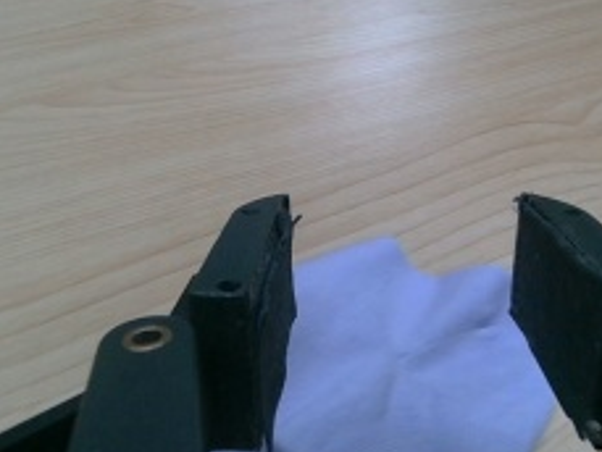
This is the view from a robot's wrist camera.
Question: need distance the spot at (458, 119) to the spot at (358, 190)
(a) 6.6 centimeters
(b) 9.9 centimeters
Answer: a

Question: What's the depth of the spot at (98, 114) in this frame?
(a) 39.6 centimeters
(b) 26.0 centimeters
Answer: b

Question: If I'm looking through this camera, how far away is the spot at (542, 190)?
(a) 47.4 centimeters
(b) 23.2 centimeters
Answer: b

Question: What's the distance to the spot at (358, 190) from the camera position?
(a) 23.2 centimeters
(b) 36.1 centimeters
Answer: a

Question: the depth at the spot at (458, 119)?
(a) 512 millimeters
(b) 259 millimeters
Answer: b

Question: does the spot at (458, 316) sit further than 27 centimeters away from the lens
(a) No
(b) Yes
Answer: a

